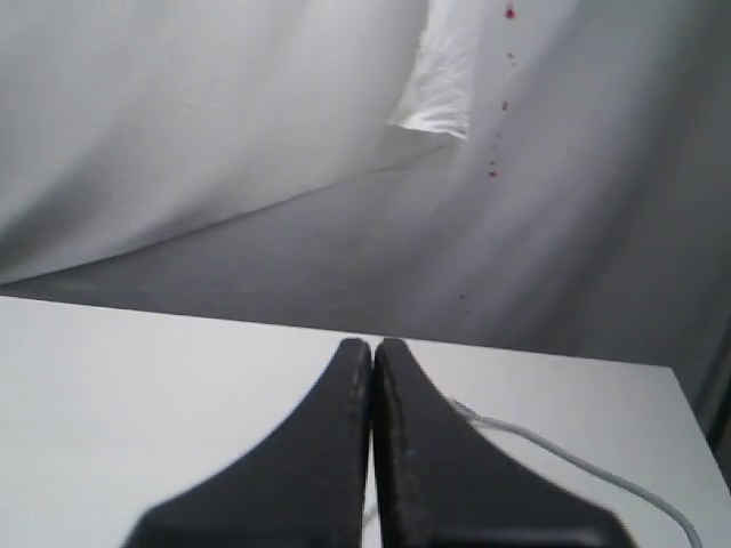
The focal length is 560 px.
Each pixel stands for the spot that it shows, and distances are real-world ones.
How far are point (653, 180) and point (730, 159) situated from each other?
112 millimetres

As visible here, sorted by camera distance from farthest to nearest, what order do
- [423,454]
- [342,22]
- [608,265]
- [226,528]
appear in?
[608,265] > [342,22] > [423,454] > [226,528]

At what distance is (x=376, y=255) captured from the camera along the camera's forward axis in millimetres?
1019

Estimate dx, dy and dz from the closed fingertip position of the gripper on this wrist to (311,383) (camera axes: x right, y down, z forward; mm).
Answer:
(-66, 131, 564)

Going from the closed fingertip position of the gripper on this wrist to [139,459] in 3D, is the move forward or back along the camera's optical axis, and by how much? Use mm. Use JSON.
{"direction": "forward", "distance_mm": 462}

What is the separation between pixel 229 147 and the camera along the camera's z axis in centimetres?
93.2

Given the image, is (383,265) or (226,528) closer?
(226,528)

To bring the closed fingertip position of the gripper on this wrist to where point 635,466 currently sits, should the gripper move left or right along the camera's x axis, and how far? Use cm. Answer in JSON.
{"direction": "right", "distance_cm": 28.5}

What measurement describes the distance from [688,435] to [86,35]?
964mm

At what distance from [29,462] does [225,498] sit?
0.64m

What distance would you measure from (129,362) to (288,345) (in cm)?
19.5

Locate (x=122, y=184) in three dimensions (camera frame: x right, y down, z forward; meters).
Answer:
(-0.418, -0.109, 0.980)

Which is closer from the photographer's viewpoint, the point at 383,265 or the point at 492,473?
the point at 492,473

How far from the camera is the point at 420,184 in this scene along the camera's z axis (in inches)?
37.27

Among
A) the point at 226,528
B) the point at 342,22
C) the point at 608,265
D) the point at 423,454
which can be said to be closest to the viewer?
the point at 226,528

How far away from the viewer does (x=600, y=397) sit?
684mm

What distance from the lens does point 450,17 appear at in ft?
2.63

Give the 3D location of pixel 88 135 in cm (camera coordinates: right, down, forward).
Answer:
(-45.3, -18.4, 93.3)

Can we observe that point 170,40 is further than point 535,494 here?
Yes

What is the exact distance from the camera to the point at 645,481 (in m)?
0.59

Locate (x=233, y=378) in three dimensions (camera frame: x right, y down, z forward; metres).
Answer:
(-0.159, 0.159, 0.686)

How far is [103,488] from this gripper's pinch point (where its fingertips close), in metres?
0.54

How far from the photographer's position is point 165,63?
0.86 m

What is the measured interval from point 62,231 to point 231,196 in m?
0.33

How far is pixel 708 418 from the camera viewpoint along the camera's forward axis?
3.491ft

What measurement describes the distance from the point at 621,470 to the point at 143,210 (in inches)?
32.87

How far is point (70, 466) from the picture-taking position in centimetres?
57.1
